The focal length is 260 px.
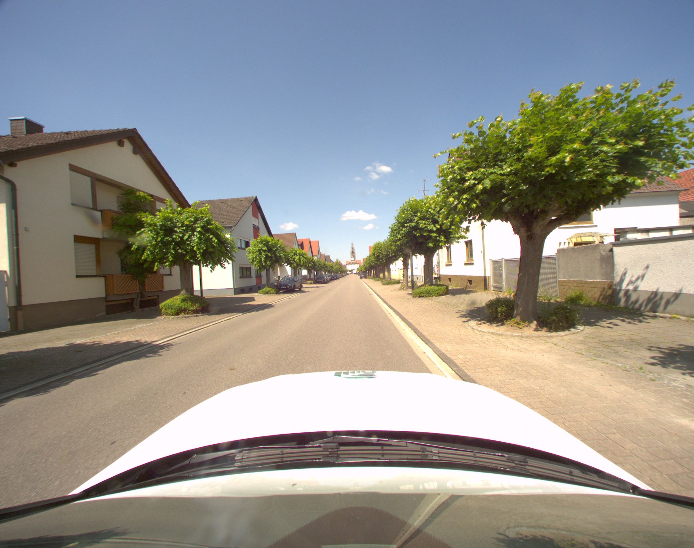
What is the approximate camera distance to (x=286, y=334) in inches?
267

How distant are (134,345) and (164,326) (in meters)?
2.66

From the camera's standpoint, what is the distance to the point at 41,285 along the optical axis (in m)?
9.05

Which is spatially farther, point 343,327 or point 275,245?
point 275,245

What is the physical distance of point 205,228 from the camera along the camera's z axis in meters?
11.2

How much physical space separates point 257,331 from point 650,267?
10.1 meters

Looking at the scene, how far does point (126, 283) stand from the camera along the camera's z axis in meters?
12.0

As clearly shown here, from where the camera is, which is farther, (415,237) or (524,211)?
(415,237)

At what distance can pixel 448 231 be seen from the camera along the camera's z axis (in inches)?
487

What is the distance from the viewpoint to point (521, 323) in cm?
607

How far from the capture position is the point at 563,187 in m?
4.59

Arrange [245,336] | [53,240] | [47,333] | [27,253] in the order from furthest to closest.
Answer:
[53,240] > [27,253] > [47,333] > [245,336]

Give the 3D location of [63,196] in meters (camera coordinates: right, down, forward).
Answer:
(-10.95, -2.84, 9.84)

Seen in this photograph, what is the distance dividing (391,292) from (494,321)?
1189 cm

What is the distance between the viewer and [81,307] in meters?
10.4

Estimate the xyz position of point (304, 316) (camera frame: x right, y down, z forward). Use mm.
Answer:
(-1730, 1577, 9367)

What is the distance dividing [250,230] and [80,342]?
2201 cm

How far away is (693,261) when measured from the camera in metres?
5.52

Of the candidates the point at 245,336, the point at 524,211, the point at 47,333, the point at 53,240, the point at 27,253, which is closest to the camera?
the point at 524,211

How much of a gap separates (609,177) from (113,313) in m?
17.2

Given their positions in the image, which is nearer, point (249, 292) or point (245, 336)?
point (245, 336)

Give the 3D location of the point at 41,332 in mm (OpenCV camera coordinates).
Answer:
(-9540, 1827, 7968)

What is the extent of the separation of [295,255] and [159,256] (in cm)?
2023
